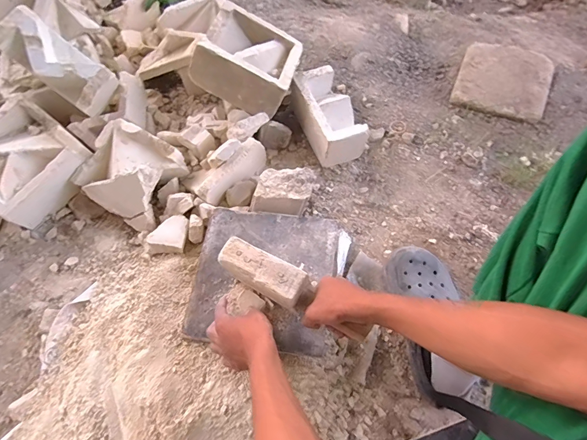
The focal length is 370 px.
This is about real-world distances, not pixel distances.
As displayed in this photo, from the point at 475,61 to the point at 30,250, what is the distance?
42.07 inches

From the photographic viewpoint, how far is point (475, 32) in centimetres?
100.5

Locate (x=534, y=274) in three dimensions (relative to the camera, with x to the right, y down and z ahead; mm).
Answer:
(266, 60, 403)

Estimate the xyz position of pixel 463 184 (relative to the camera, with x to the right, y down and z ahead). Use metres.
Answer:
(0.372, -0.077, 0.802)

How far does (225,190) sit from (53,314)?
38.9 centimetres

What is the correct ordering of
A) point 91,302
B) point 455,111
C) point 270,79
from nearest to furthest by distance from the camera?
point 91,302 < point 270,79 < point 455,111

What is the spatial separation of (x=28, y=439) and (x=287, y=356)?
429 mm

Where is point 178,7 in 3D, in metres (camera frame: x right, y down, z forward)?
(-0.283, -0.522, 0.900)

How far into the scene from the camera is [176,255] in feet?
2.312

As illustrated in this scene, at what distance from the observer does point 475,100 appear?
0.843 metres

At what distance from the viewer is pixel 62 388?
594mm

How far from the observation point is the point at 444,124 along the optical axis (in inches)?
33.79

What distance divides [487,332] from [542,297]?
0.265ft

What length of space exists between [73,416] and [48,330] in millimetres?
173

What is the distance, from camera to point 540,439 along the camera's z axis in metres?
0.332

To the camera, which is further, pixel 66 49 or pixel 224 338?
pixel 66 49

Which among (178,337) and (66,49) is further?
(66,49)

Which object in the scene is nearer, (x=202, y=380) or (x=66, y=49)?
(x=202, y=380)

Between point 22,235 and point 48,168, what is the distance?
0.523 feet

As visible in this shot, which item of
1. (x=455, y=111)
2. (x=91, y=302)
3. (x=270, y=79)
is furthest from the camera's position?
(x=455, y=111)

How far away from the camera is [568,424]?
1.098 ft

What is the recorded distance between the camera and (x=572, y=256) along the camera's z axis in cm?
35.8

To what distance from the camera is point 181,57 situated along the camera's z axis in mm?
854
